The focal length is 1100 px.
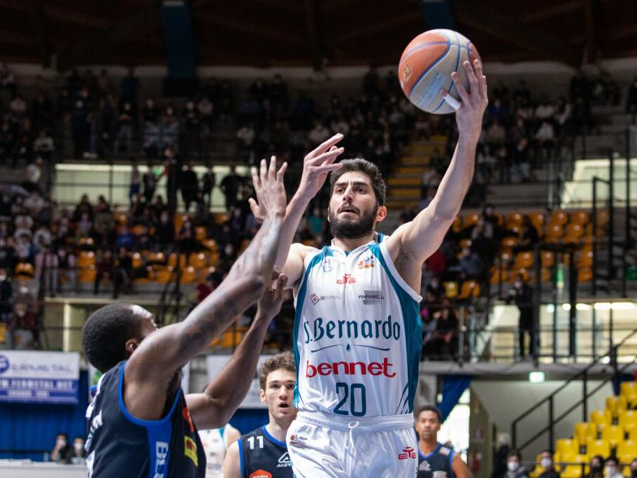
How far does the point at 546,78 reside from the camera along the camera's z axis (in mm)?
34119

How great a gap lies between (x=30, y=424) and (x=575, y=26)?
65.8ft

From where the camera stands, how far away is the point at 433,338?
73.0 feet

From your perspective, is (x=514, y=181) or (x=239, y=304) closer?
(x=239, y=304)

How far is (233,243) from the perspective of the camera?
26524 mm

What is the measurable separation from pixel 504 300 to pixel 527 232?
12.5 ft

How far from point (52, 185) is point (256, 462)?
1000 inches

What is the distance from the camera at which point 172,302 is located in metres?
26.8

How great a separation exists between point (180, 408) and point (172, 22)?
30.9m

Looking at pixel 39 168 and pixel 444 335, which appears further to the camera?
pixel 39 168

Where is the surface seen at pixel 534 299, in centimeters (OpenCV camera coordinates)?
(431, 120, 2198)

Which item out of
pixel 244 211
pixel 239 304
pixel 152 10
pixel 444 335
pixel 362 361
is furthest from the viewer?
pixel 152 10

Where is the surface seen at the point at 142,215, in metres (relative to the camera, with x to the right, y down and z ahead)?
(-4.60, -0.60, 28.72)

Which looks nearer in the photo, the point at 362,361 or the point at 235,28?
the point at 362,361

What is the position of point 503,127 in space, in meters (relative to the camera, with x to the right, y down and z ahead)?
(5.24, -3.14, 31.11)

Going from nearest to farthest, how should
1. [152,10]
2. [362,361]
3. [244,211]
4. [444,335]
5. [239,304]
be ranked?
[239,304] < [362,361] < [444,335] < [244,211] < [152,10]

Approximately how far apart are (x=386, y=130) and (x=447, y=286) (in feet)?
28.1

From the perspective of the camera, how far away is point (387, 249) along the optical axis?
604 cm

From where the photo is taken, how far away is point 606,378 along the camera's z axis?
2196 cm

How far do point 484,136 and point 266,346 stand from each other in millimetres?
11144

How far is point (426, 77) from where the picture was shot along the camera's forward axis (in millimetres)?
5850

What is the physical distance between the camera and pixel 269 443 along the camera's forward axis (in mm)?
7432

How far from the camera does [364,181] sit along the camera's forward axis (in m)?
6.16
